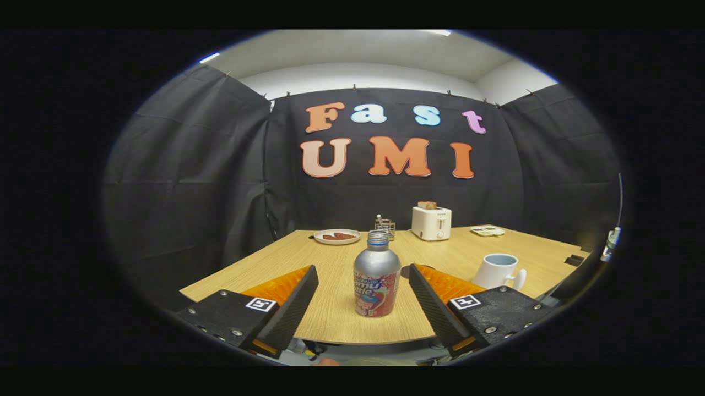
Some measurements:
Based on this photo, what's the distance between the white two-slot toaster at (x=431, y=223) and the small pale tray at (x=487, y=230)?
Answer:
They're about 0.362 meters apart.
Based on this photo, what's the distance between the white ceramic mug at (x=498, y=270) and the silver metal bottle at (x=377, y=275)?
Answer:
They're about 0.226 meters apart.
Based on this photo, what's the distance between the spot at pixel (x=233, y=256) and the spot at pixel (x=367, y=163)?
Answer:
They're about 0.890 meters apart.
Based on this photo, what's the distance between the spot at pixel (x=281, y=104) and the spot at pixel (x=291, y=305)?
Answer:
They're about 1.217 meters apart.
